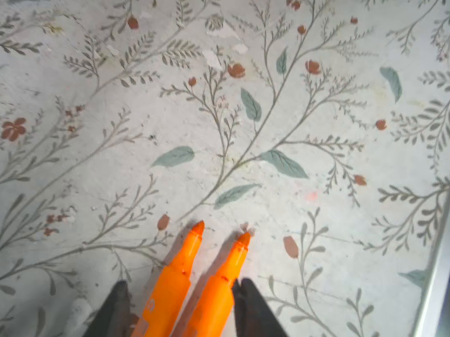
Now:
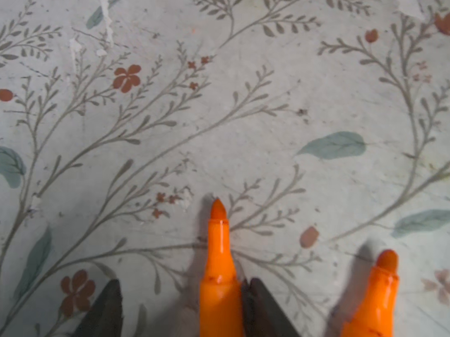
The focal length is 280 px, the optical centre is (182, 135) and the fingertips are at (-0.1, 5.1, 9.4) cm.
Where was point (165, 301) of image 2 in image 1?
[60, 299]
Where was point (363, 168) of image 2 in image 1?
[194, 168]
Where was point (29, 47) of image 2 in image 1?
out of view
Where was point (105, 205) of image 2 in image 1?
[1, 235]
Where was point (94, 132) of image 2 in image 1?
out of view
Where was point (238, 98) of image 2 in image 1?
[106, 133]
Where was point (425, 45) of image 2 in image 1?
[224, 85]
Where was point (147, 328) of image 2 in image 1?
[46, 325]
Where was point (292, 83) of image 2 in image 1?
[144, 118]
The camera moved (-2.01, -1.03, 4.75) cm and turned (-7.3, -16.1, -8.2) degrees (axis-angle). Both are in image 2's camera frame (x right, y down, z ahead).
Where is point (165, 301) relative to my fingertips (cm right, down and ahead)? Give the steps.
In image 1: (60, 299)
Lens distortion: small
With the camera's turn undone = (60, 299) rotated by (7.3, 16.1, 8.2) degrees = (133, 232)
Parallax in y = 232 − 301 = -69 px
Pixels from centre = 232 − 135 = 97 px
Depth = (focal length × move down − pixels from centre × move ahead) / parallax = (280 × (-1.03) − 97 × 4.75) / (-69) = (-288.4 − 460.75) / (-69) = -749.15 / (-69) = 10.9 cm
Right of the camera ≈ -0.7 cm
Down from the camera ≈ 6.0 cm
Offset = (right, down, depth) − fingertips = (-0.7, 6.0, 10.9) − (-0.1, 5.1, 9.4) = (-0.6, 0.9, 1.5) cm
Would the fingertips close on that exact spot? maybe
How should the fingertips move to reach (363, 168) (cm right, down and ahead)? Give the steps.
In image 1: (194, 168)
Lens distortion: small
With the camera's turn undone = (194, 168) rotated by (7.3, 16.1, 8.2) degrees = (273, 140)
Parallax in x = 273 − 363 = -90 px
Pixels from centre = 273 − 182 = 91 px
Depth = (focal length × move right − pixels from centre × move ahead) / parallax = (280 × (-2.01) − 91 × 4.75) / (-90) = (-562.8 − 432.25) / (-90) = -995.05 / (-90) = 11.1 cm
Right of the camera = (x − centre x) × depth / focal length = (363 − 182) × 11.1 / 280 = 7.2 cm
Down from the camera = (y − centre y) × depth / focal length = (168 − 135) × 11.1 / 280 = 1.3 cm
Offset = (right, down, depth) − fingertips = (7.2, 1.3, 11.1) − (-0.1, 5.1, 9.4) = (7.3, -3.8, 1.7) cm
Would the fingertips close on that exact spot? no
